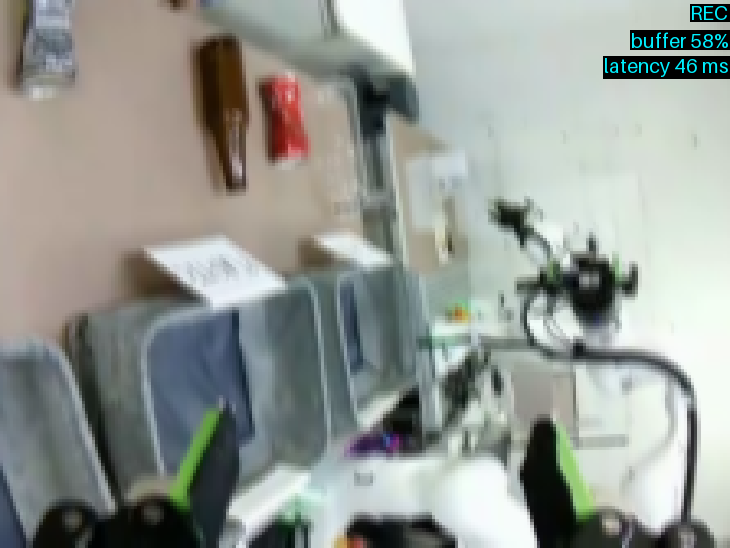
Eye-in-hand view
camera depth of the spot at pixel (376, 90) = 10.2 feet
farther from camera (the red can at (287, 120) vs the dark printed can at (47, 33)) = The red can
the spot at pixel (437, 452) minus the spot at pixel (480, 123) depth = -4.2 feet
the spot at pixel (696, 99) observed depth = 9.1 feet
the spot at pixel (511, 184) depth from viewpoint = 10.7 feet
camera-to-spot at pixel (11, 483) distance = 1.0 feet
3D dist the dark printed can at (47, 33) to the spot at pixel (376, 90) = 9.5 feet
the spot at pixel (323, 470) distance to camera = 3.0 feet
